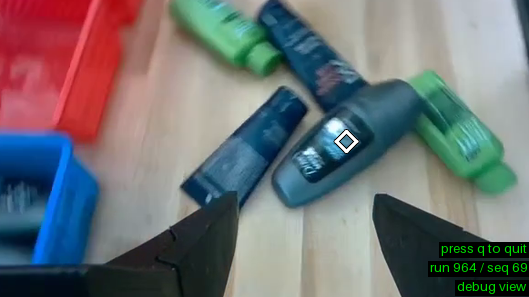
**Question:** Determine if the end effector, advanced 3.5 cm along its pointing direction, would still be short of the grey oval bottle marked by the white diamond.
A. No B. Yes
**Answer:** B

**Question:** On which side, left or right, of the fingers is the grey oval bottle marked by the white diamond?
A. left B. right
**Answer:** B

